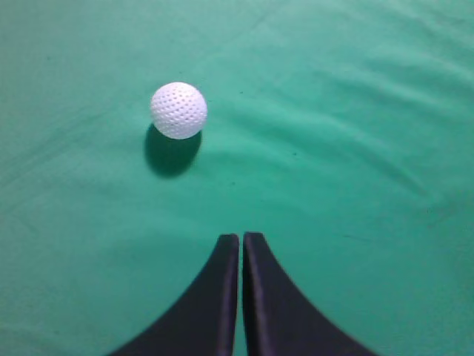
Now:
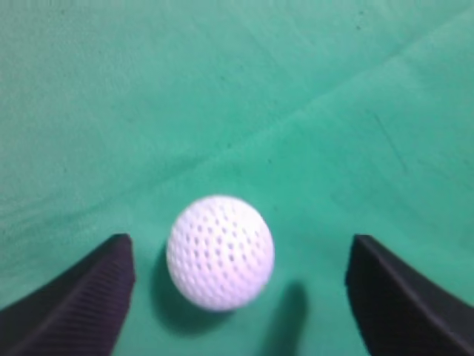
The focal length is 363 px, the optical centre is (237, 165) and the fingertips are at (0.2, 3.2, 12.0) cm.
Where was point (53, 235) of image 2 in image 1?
[87, 128]
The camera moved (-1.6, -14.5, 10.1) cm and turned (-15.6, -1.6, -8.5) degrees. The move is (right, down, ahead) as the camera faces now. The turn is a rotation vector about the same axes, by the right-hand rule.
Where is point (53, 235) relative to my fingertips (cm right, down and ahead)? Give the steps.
In image 1: (87, 128)
Lens distortion: small
With the camera's turn undone = (87, 128) rotated by (15.6, 1.6, 8.5) degrees = (103, 1)
Parallax in y = 1 − 235 = -234 px
Pixels from centre = 1 − 165 = -164 px
Depth = (focal length × move down − pixels from centre × move ahead) / parallax = (363 × (-14.5) − (-164) × 10.1) / (-234) = (-5263.5 − (-1656.4)) / (-234) = -3607.1 / (-234) = 15.4 cm
Right of the camera = (x − centre x) × depth / focal length = (53 − 237) × 15.4 / 363 = -7.8 cm
Down from the camera = (y − centre y) × depth / focal length = (235 − 165) × 15.4 / 363 = 3.0 cm
From the fingertips = (right, down, depth) − fingertips = (-7.8, 3.0, 15.4) − (0.2, 3.2, 12.0) = (-8.0, -0.2, 3.4) cm
Would closing now pinch that exact spot? no
